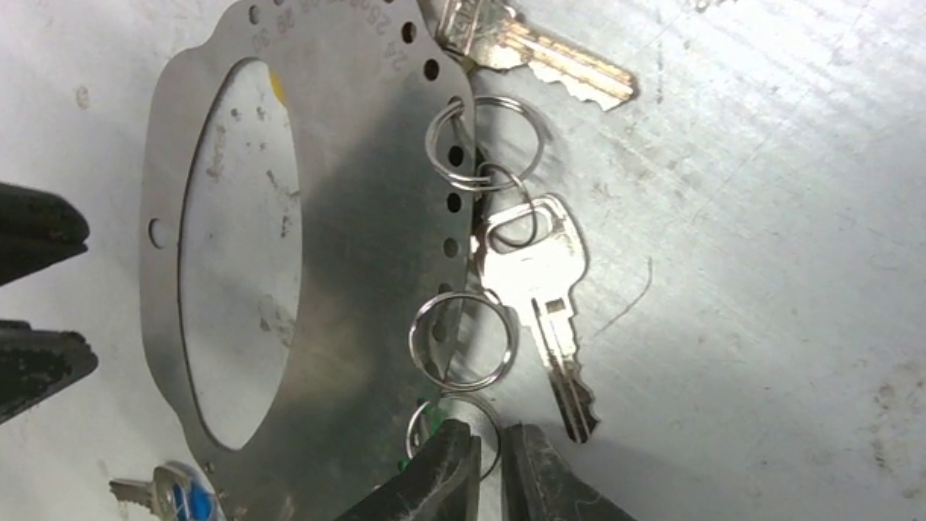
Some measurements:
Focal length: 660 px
1. How far across, left or right, is the silver plate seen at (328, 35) from the jaws?
A. 37 millimeters to the left
B. 37 millimeters to the right
A
2. Would a 45 millimeters advance of the TCP along its approach vector fall short of the silver plate?
A. Yes
B. No
A
3. How much left-right adjustment before the fingers are lined up with the bare silver key seen at (530, 274)?
9 millimeters to the right
4. Could you estimate how far the bare silver key seen at (530, 274) is from the camera?
A. 142 millimeters
B. 461 millimeters
C. 255 millimeters
D. 78 millimeters
A
